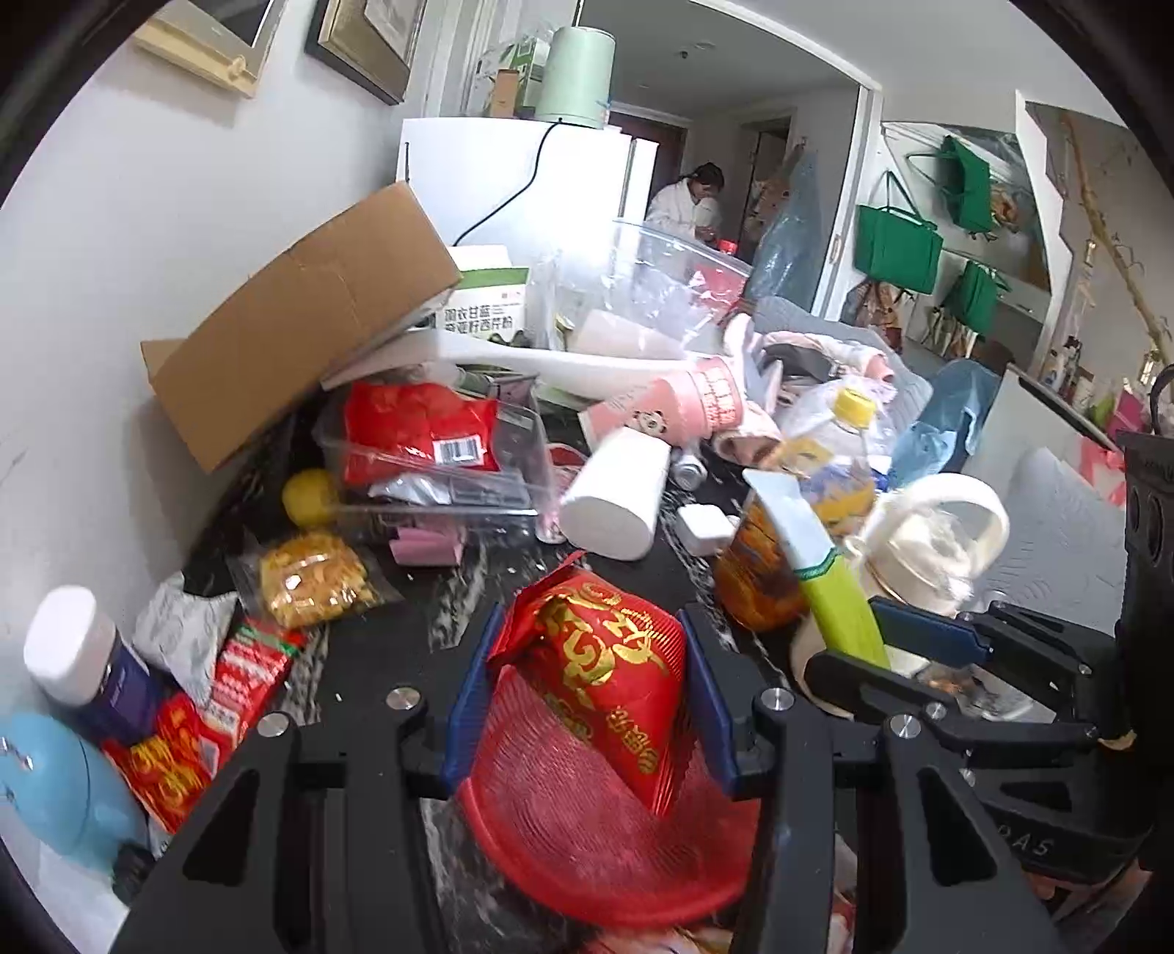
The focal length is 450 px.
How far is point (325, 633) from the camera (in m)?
0.278
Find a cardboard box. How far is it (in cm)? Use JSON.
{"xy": [307, 316], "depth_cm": 23.2}
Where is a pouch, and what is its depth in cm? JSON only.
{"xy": [821, 580], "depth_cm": 13.6}
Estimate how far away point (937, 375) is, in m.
1.378
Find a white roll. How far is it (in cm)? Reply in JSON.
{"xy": [616, 491], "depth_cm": 37.4}
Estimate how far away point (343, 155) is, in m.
0.522
